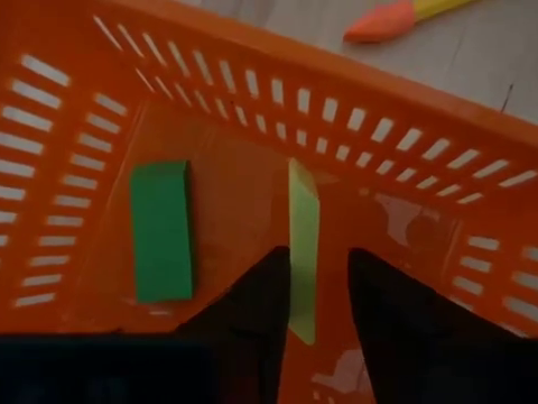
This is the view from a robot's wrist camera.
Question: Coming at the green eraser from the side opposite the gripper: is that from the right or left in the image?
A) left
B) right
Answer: A

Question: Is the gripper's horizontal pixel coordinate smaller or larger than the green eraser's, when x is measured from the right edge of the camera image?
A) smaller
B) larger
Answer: A

